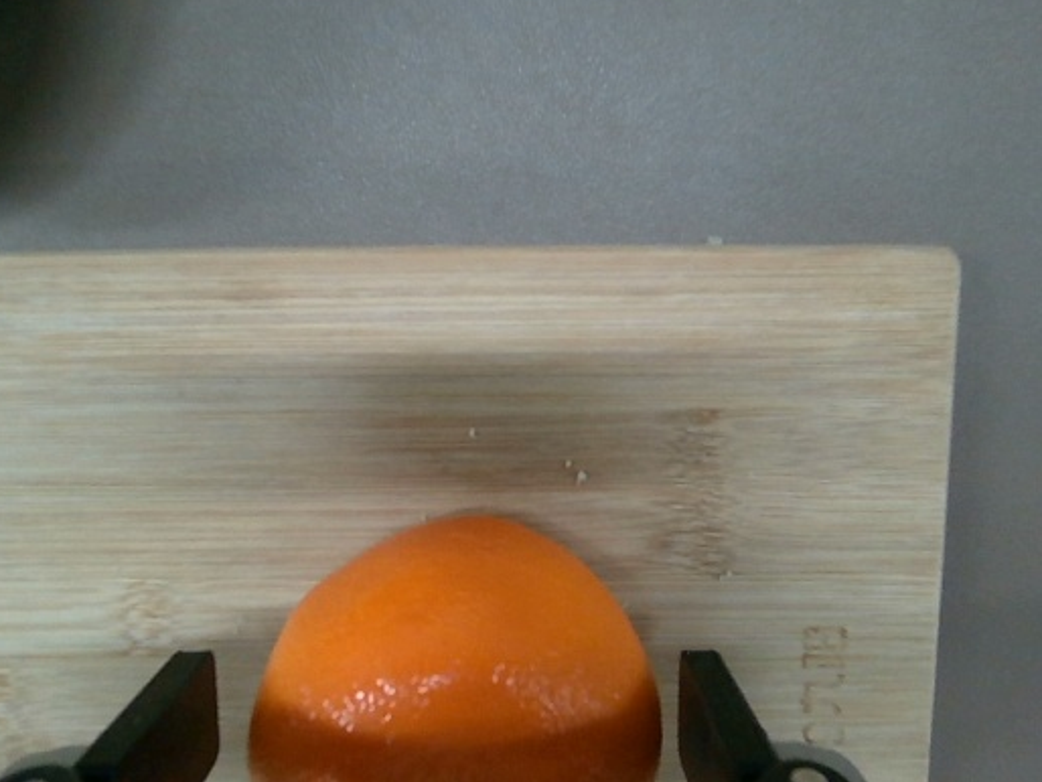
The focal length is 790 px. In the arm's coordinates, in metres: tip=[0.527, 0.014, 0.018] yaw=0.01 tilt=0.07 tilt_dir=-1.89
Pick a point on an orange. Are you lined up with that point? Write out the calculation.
Orange: pixel (457, 689)
Going straight down, the gripper lands at: (450, 668)
Offset right in the picture: about 0.004 m
Offset up in the picture: about 0.017 m (measured in the arm's xy plane; from this camera angle, the point appears below the landing spot)
Picture right, in the arm's axes = (cos(yaw), sin(yaw)) = (cos(0.01), sin(0.01)) = (1.000, 0.010)
Picture up, in the arm's axes = (-sin(yaw), cos(yaw)) = (-0.010, 1.000)
Move = offset right * picture right + offset up * picture up = 0.004 * (1.000, 0.010) + 0.017 * (-0.010, 1.000) = (0.004, 0.017) m
New position = tip + move = (0.527, 0.014) + (0.004, 0.017) = (0.531, 0.031) m
Length of the move = sqrt(0.004^2 + 0.017^2) = 0.017 m
Lined up (within 0.02 m)? 0.017 < 0.02, so yes
